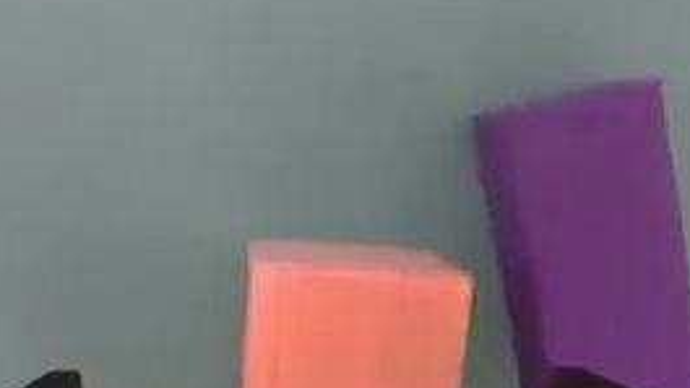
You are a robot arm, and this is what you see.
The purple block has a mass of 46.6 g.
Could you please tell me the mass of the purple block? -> 46.6 g
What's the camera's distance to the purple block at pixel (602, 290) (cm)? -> About 12.3 cm from the camera.
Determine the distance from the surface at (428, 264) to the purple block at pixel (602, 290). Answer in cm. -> They're about 2.6 cm apart.
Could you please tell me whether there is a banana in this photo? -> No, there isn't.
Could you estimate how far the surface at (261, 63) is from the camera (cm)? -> 12.9 cm.
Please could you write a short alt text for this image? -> A salmon-coloured block and a purple block resting on a plain grey surface.
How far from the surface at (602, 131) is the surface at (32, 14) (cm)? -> 8.4 cm
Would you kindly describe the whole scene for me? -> Two blocks sit on a plain grey surface, a salmon-orange one near the bottom centre and a purple one on the right. Dark tips, probably the gripper's fingers, show at the bottom edge. The picture is slightly blurry, and the rest of the surface is empty.
